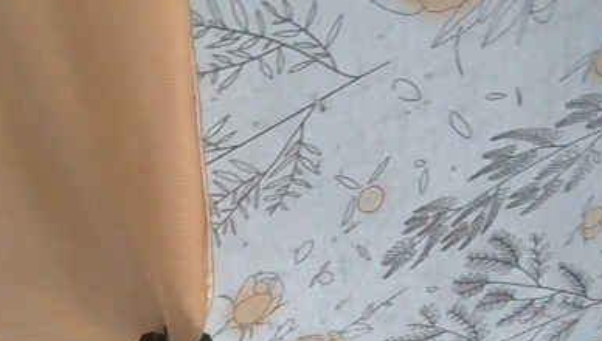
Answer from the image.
From the viewpoint of this photo, the point at (x=326, y=25) is 182 millimetres away.
From the viewpoint of this photo, the point at (x=374, y=79) is 195 millimetres away.
From the viewpoint of this photo, the point at (x=62, y=68) is 114 millimetres away.
